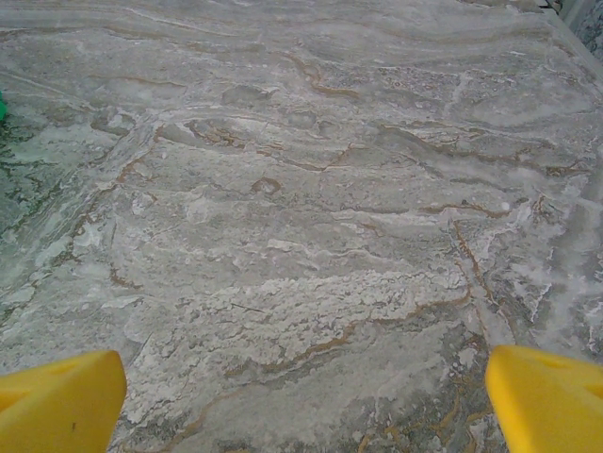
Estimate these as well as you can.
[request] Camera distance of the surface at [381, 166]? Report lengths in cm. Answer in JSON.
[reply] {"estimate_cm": 20.2}
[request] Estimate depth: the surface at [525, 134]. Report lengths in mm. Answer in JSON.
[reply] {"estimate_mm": 221}
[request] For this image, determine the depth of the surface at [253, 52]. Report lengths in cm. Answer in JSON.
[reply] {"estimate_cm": 26.3}
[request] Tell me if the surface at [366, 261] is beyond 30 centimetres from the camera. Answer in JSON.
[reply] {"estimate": false}
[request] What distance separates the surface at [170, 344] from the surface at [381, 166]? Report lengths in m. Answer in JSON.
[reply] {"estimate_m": 0.137}
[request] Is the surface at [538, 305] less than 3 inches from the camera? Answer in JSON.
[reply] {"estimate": false}
